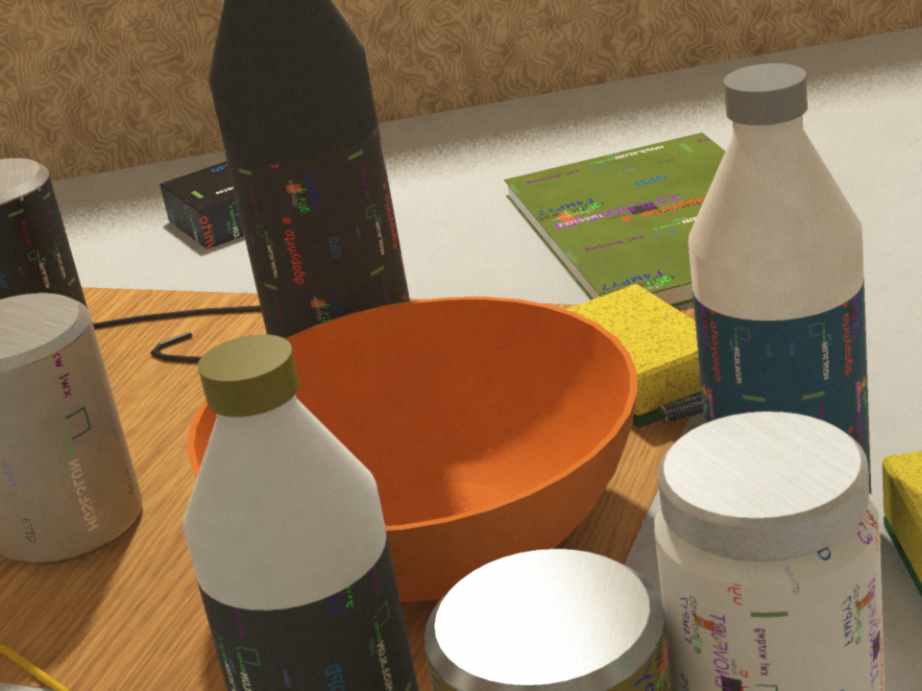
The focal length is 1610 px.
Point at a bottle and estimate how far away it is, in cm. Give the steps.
Pixel: (289, 538)
Edge pixels: (187, 542), (379, 503)
Size in the image = sqrt((379 - 187)**2 + (542 - 503)**2) = 196 px
Physical size ~ 6.3 cm
Depth = focal length * physical size / size in the image = 1610 * 6.3 / 196 = 51.8 cm
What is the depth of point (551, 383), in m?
0.760
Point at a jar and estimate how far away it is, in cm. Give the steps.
Pixel: (769, 558)
Edge pixels: (657, 556), (879, 549)
Size in the image = sqrt((879 - 657)**2 + (556 - 549)**2) = 222 px
Physical size ~ 6.4 cm
Depth = focal length * physical size / size in the image = 1610 * 6.4 / 222 = 46.4 cm
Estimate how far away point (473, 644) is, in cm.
48.6
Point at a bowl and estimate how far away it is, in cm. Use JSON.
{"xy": [467, 424], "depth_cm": 78.0}
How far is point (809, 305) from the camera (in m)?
0.603
